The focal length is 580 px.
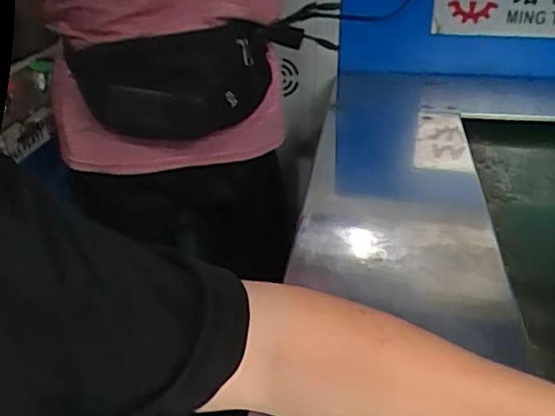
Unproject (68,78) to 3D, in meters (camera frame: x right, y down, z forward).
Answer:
(-0.283, -0.175, 0.784)

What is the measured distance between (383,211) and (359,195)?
0.076 m

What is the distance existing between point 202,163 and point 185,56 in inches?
6.74

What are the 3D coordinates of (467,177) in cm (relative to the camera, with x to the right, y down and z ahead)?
(40.7, -6.6, 124.1)

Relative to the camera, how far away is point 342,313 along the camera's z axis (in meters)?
0.377

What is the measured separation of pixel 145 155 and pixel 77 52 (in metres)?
0.157

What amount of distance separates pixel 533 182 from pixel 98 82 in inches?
35.22

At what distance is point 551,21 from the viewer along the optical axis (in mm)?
1117

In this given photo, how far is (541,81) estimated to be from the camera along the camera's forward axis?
4.018 feet

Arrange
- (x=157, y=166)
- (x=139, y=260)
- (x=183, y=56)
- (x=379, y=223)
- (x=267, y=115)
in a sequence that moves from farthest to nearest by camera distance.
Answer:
(x=379, y=223), (x=267, y=115), (x=157, y=166), (x=183, y=56), (x=139, y=260)

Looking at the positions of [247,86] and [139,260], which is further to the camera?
[247,86]

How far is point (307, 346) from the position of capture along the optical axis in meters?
0.369

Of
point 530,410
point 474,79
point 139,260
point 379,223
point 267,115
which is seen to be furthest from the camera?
point 379,223

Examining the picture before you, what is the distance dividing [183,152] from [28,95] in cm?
32.5

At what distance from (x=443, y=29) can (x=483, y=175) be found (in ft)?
1.403

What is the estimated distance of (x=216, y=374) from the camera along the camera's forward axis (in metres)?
0.346

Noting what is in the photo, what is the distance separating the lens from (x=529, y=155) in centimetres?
106.9

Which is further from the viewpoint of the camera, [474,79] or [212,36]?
[474,79]

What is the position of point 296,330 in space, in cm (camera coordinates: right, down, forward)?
(1.2, 7.9, 37.2)

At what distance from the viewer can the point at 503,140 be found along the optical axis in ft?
3.471

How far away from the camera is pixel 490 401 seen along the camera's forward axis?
0.365 metres

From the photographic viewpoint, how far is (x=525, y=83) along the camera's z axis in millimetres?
1243

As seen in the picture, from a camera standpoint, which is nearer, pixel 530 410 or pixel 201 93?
pixel 530 410
